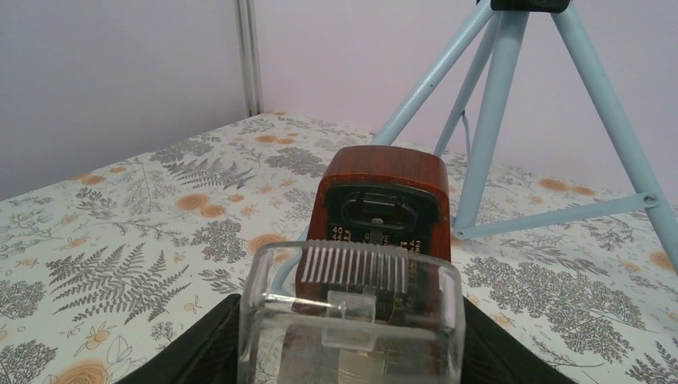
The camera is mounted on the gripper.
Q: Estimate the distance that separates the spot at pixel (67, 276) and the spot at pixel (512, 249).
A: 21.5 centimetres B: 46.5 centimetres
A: B
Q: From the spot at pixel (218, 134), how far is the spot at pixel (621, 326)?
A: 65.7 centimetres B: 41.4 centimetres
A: A
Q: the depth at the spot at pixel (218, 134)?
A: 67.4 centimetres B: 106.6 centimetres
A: A
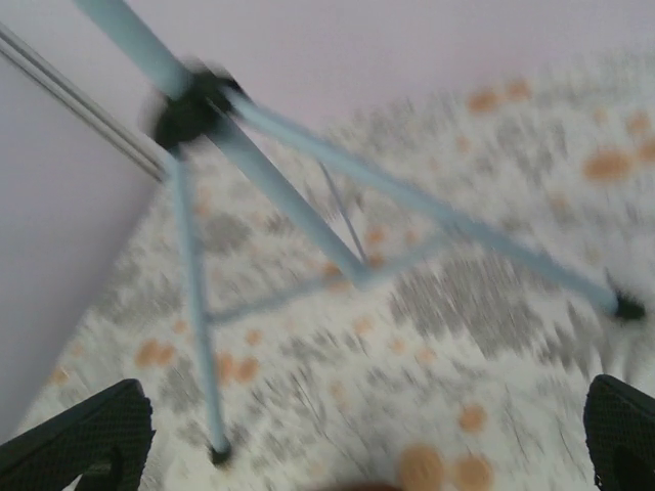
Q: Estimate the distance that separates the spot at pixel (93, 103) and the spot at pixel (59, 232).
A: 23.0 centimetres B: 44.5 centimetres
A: A
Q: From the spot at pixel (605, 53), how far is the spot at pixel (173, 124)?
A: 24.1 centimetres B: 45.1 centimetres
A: B
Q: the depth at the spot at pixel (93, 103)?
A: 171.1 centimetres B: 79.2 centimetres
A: B
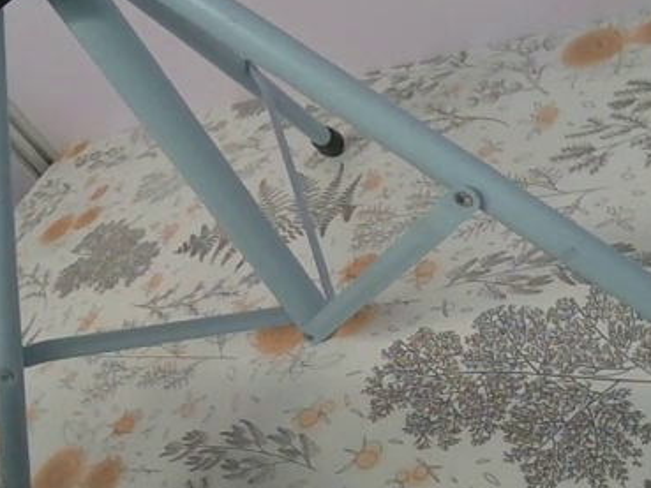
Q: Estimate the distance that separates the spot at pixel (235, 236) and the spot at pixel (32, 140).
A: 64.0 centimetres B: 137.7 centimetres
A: A
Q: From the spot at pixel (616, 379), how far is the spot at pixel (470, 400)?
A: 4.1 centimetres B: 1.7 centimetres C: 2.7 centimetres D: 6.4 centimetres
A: D
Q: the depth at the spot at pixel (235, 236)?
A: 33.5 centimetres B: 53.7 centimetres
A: A
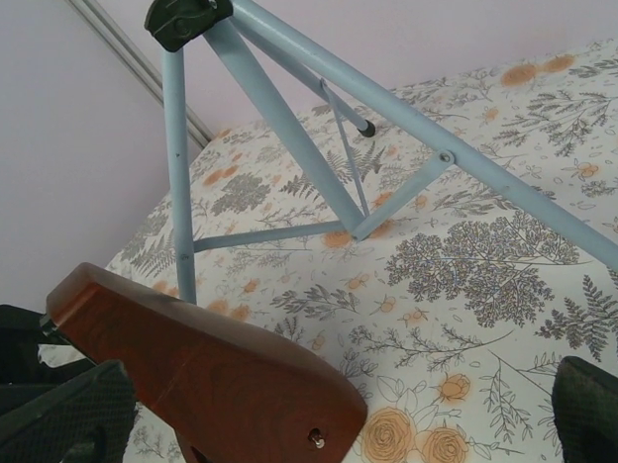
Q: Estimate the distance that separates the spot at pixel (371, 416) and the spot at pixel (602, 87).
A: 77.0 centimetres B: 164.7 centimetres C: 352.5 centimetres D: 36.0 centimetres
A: D
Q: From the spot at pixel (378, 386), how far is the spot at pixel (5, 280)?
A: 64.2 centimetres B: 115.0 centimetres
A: A
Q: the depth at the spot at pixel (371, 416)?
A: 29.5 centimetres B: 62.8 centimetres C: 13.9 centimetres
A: A
